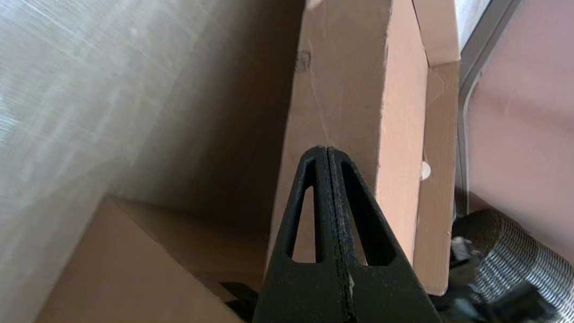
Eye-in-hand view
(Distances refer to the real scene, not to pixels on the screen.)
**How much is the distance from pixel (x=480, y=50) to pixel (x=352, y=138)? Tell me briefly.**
45.2 centimeters or so.

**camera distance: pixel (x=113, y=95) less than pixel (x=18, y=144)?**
no

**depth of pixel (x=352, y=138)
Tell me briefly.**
That's 15.0 centimeters.

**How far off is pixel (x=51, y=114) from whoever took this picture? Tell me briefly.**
I'd say 16.8 centimeters.

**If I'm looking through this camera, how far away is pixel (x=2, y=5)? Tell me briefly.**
14.0 centimeters.

